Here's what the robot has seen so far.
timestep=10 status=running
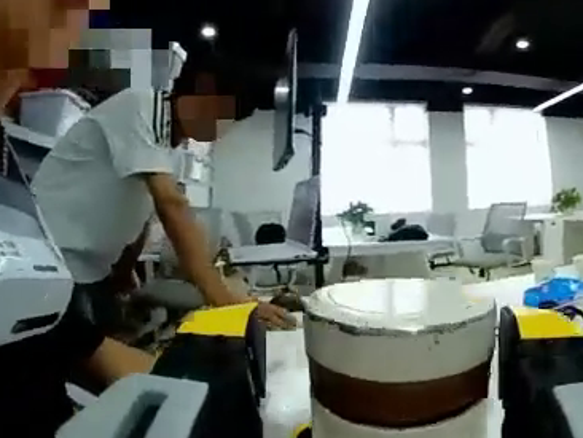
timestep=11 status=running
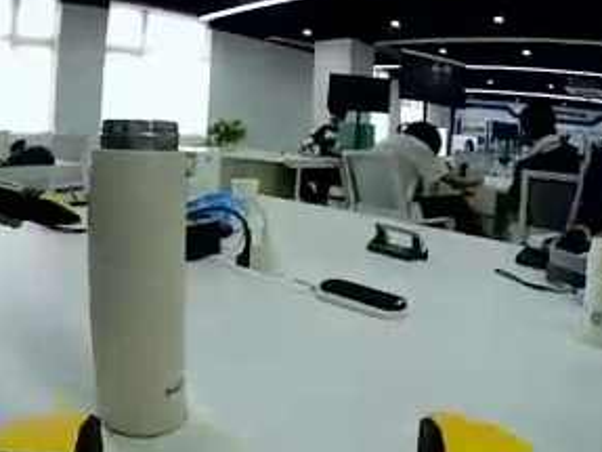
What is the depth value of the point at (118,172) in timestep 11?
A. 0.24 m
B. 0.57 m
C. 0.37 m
A
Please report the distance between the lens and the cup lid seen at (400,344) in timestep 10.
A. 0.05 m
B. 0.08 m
B
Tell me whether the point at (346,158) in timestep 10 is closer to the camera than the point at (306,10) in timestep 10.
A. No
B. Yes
A
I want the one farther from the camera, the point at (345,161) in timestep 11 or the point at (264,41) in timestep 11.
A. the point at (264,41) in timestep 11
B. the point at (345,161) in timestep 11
A
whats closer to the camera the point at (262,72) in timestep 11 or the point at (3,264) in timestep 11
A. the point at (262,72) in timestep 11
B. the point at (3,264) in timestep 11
B
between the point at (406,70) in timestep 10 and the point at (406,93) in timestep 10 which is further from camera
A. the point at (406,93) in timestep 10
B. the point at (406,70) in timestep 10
A
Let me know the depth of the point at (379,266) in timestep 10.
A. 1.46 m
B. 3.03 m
B
